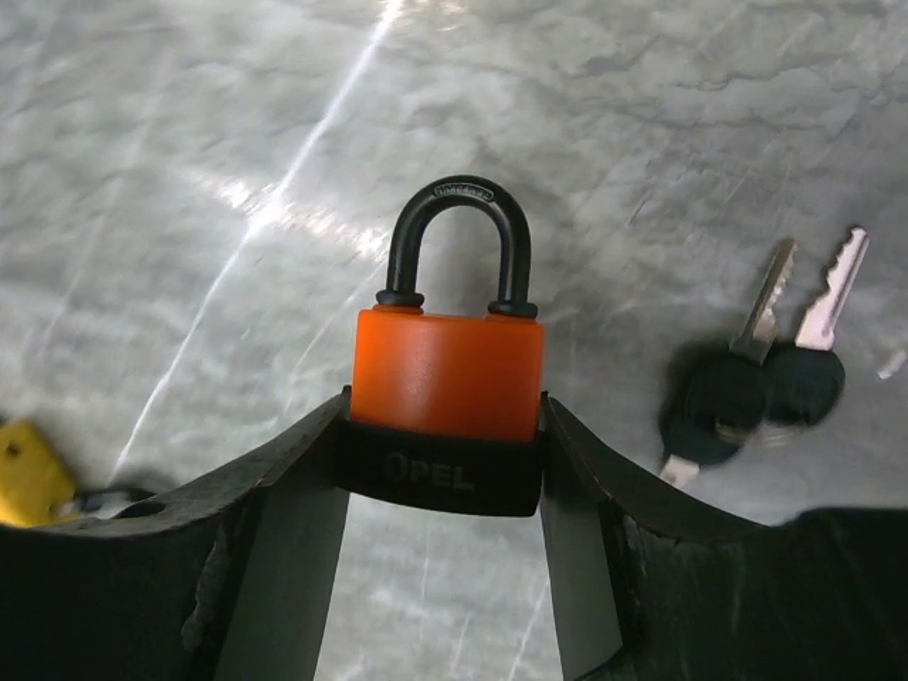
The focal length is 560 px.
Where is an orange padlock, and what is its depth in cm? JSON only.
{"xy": [433, 375], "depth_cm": 11.6}
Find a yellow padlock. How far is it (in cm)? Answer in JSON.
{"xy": [36, 481], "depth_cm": 20.1}
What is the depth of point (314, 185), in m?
0.153
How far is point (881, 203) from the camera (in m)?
0.131
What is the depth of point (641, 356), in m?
0.156
